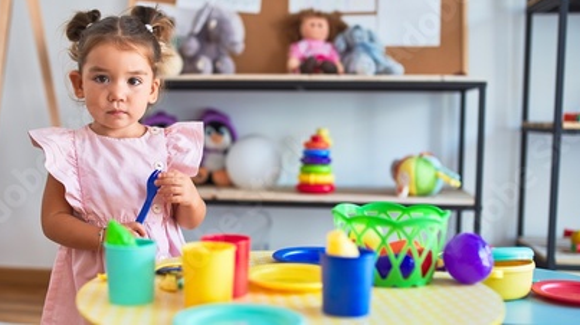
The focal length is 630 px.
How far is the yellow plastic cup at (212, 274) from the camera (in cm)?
65.8
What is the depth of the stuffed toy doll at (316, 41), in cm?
209.4
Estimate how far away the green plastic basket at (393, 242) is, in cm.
76.3
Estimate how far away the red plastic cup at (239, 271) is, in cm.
70.0
